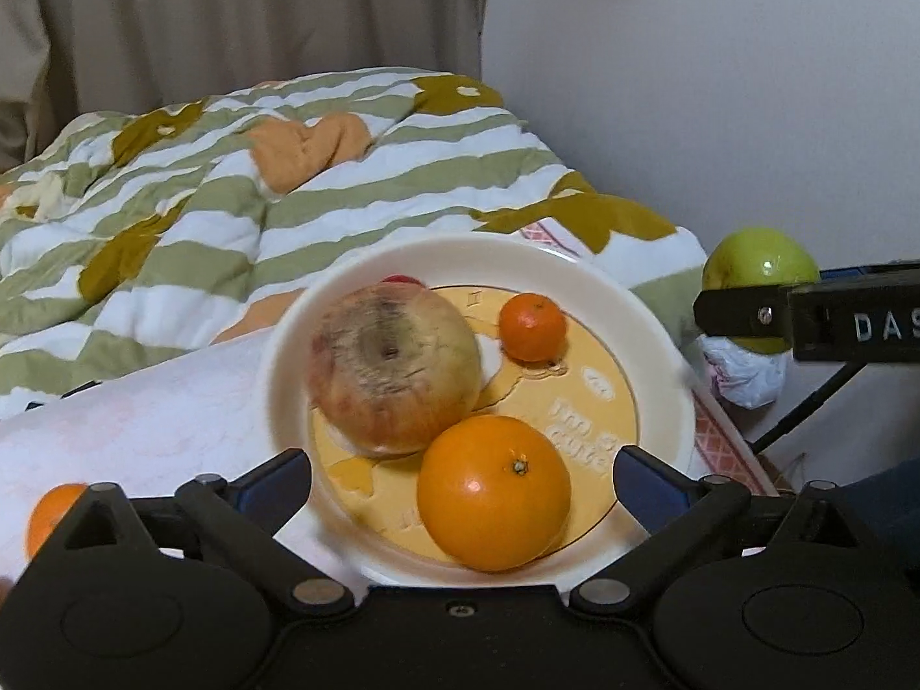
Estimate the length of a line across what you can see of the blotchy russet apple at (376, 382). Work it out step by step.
Physical size: about 6.8 cm
Endpoints: (333, 426), (453, 306)
Size in the image = sqrt((453 - 333)^2 + (426 - 306)^2) = 170 px
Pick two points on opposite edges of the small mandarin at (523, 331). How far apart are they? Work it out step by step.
Physical size: about 3.6 cm
Endpoints: (498, 331), (568, 331)
Size in the image = 568 - 498 = 70 px
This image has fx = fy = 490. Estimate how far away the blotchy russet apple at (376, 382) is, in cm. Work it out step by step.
Depth = focal length * physical size / size in the image = 490 * 6.8 / 170 = 19.6 cm
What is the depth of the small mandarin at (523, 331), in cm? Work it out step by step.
Depth = focal length * physical size / size in the image = 490 * 3.6 / 70 = 25.2 cm
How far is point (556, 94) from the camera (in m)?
0.941
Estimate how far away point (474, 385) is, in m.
0.192
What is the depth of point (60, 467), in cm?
19.5
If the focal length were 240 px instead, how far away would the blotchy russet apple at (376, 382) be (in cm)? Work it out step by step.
Depth = focal length * physical size / size in the image = 240 * 6.8 / 170 = 9.6 cm
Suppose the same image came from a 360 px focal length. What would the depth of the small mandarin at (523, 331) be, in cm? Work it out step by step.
Depth = focal length * physical size / size in the image = 360 * 3.6 / 70 = 18.5 cm
